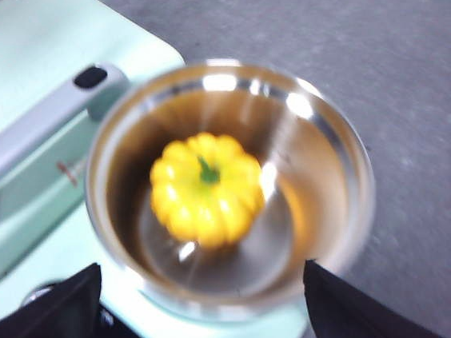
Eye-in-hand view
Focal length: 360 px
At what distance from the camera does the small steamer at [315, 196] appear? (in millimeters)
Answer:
239 millimeters
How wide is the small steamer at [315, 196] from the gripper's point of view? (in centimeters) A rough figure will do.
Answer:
15 centimeters
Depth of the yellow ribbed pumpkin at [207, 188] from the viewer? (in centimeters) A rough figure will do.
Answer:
23 centimeters
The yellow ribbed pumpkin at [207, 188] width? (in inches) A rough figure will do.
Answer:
3 inches
